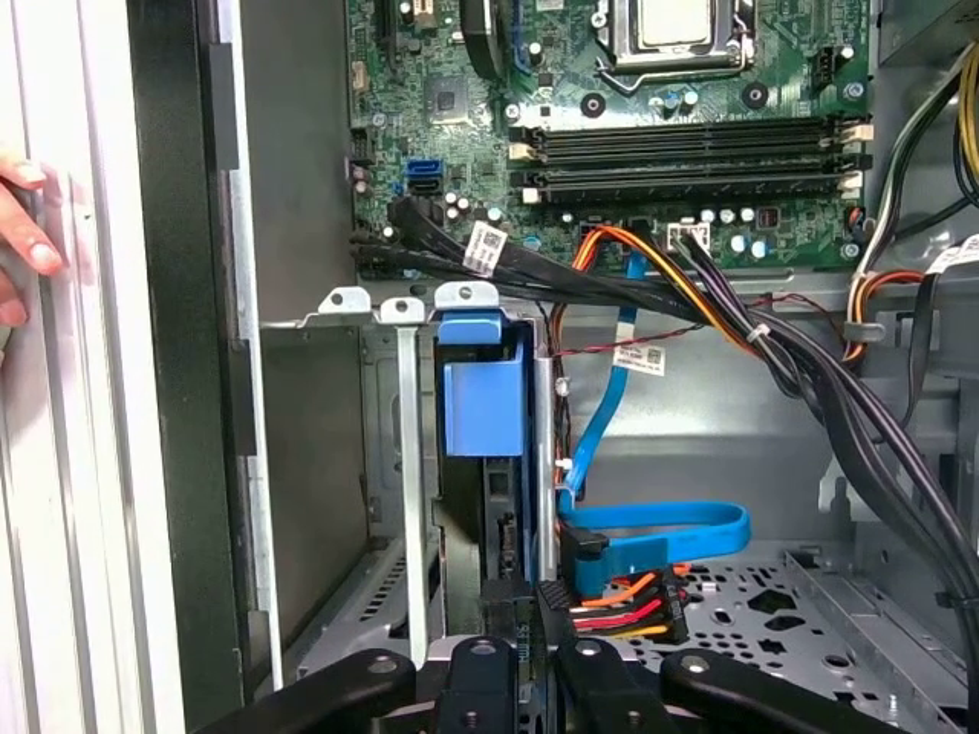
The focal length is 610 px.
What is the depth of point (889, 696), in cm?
20.2
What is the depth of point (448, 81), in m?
0.297
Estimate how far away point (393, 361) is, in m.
0.328
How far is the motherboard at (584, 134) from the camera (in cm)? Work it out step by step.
True size ≈ 23.7 cm
Edge pixels: (352, 134), (871, 134)
Size in the image = 871 − 352 = 519 px
Distance from the camera = focal length × true size / size in the image = 610 × 23.7 / 519 = 27.9 cm
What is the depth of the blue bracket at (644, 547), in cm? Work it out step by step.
True size ≈ 5.6 cm
Edge pixels: (565, 553), (749, 540)
Size in the image = √((749 − 565)² + (553 − 540)²) = 184 px
Distance from the camera = focal length × true size / size in the image = 610 × 5.6 / 184 = 18.6 cm
